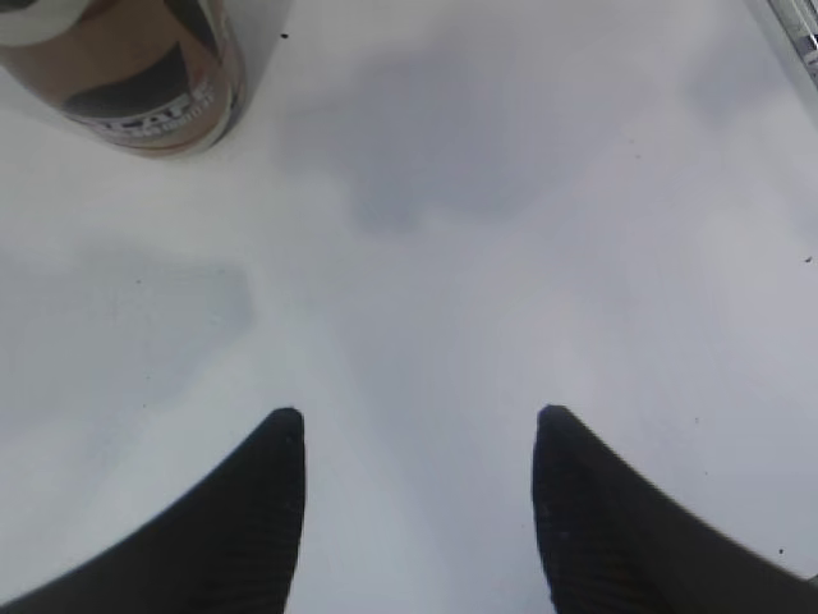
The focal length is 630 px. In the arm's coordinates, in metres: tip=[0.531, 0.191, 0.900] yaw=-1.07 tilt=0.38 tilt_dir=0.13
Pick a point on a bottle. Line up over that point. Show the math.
Bottle: pixel (146, 70)
Where the gripper would land: (370, 364)
Offset right in the picture ≈ -0.061 m
Offset up in the picture ≈ 0.081 m
Picture right, in the arm's axes = (cos(yaw), sin(yaw)) = (cos(-1.07), sin(-1.07)) = (0.480, -0.877)
Picture up, in the arm's axes = (-sin(yaw), cos(yaw)) = (0.877, 0.480)
Move = offset right · picture right + offset up · picture up = -0.061 · (0.480, -0.877) + 0.081 · (0.877, 0.480) = (0.042, 0.092) m
Target = tip + move = (0.531, 0.191) + (0.042, 0.092) = (0.573, 0.283) m
Distance to move = √(0.042² + 0.092²) = 0.101 m
Lined up before the move (within 0.02 m)? 0.101 ≥ 0.02, so no
